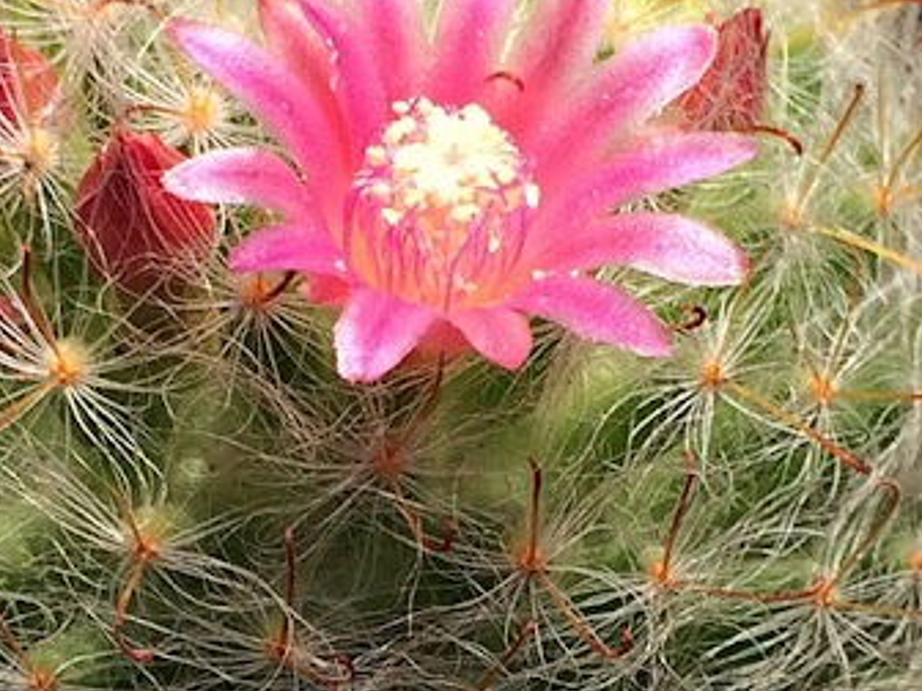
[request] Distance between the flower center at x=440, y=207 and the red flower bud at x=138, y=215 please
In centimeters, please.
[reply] around 1.1 cm
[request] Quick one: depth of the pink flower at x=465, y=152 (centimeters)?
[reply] around 12.0 cm
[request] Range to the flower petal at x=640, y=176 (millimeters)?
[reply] around 121 mm
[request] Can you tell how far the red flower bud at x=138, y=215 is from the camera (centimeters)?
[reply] around 12.4 cm
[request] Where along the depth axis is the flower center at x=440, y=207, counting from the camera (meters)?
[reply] around 0.119 m
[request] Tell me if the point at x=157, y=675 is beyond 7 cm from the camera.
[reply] yes
